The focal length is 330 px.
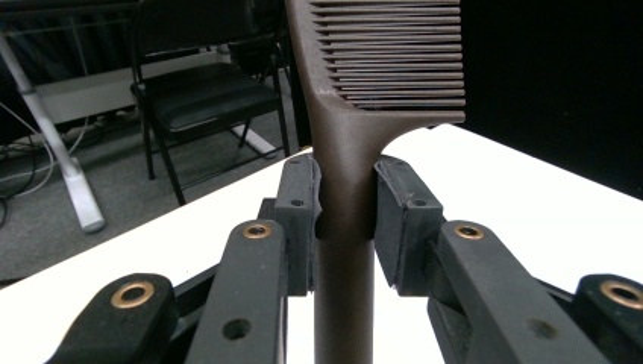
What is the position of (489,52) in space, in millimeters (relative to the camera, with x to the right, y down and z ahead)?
(482, -374, 942)

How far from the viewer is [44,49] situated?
4.397 ft

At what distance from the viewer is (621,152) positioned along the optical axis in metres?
0.73

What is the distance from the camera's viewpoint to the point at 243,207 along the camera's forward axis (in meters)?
0.36

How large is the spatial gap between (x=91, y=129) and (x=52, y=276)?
65.01 inches

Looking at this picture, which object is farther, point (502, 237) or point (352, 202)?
point (502, 237)

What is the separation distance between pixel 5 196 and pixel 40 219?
23.2 cm

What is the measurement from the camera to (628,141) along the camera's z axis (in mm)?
711

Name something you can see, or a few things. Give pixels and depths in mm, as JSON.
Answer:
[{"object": "comb", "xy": [345, 188], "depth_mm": 98}]

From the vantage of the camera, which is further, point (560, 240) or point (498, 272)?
point (560, 240)

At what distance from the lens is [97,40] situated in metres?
1.44

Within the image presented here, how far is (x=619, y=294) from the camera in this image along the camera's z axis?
0.06 meters

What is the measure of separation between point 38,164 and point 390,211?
1.88m

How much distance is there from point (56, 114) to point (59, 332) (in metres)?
1.34

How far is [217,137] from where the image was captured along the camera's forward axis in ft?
5.49

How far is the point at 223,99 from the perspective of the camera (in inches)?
41.15

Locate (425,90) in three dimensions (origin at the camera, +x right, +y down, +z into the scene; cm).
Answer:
(3.1, -2.8, 9.9)

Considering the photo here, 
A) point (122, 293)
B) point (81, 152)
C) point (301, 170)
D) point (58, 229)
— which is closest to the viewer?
point (122, 293)
